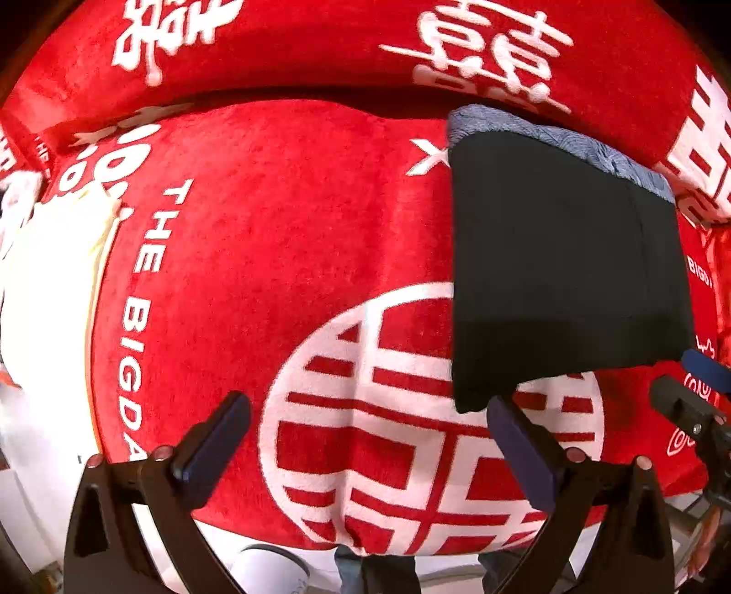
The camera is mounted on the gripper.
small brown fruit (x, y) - Small brown fruit not visible.
